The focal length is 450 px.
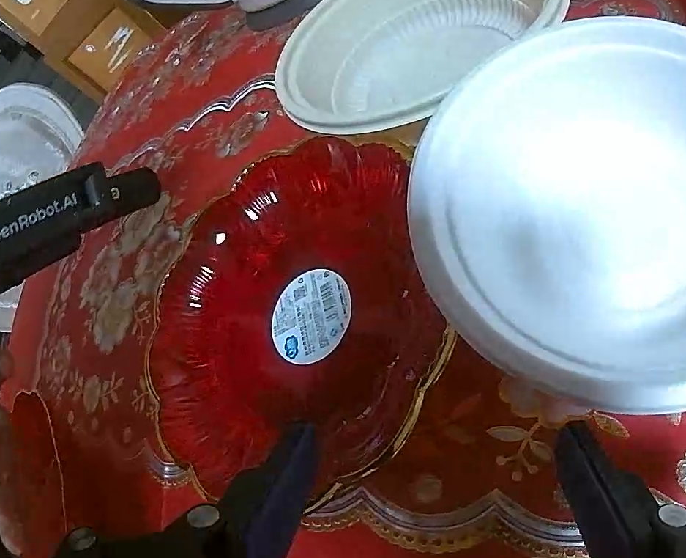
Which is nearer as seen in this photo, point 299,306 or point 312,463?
point 312,463

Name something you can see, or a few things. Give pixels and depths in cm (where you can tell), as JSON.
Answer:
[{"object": "cream ribbed bowl", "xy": [422, 31], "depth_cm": 23.6}, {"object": "white plate", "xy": [624, 214], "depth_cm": 13.5}, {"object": "red glass plate", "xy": [275, 303]}]

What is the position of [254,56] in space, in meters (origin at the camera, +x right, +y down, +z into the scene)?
(-0.084, -0.190, 0.353)

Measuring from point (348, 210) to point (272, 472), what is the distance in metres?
0.131

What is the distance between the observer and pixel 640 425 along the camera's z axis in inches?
4.45

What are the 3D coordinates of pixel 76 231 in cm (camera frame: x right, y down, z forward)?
(-9.2, -1.7, 13.5)

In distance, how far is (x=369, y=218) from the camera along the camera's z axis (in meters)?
0.195

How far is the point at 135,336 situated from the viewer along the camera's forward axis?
0.282 m

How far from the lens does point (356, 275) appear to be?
0.638ft

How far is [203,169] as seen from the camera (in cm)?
31.2

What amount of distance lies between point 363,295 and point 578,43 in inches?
5.13

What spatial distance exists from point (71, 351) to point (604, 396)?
396 mm

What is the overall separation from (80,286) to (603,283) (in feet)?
1.355

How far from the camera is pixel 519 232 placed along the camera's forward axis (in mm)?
137

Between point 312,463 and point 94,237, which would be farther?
point 94,237

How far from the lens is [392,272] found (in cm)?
18.4

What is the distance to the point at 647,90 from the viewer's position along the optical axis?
121 mm

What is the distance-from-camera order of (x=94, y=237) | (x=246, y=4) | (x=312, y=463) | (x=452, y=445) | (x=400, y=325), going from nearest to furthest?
1. (x=312, y=463)
2. (x=452, y=445)
3. (x=400, y=325)
4. (x=246, y=4)
5. (x=94, y=237)
